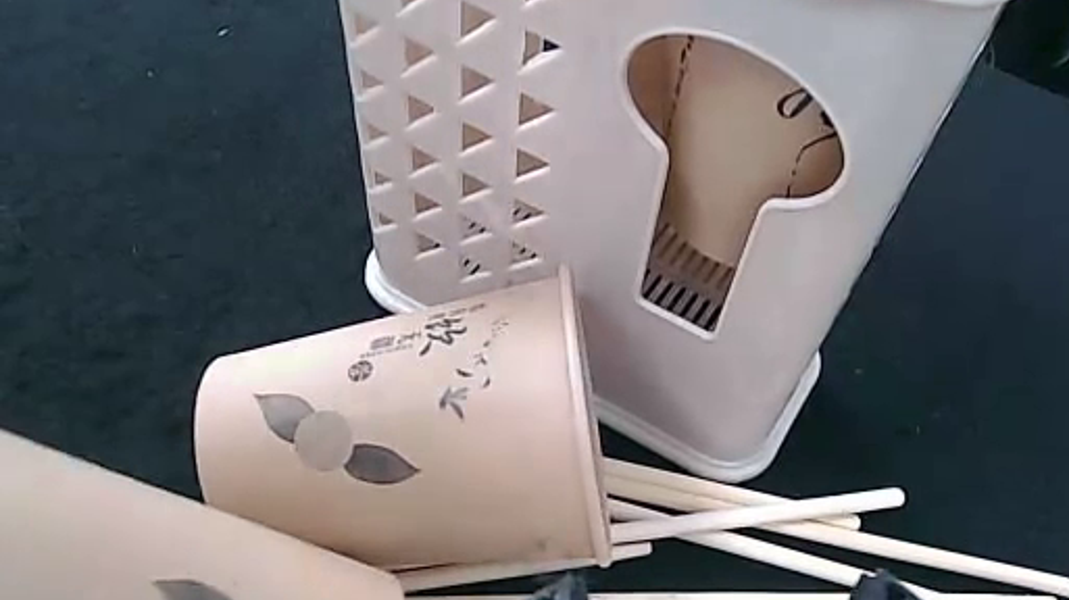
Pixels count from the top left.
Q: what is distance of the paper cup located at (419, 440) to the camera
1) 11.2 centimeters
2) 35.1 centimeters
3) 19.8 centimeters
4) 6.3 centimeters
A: 3
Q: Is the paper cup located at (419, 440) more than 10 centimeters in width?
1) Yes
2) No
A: 2
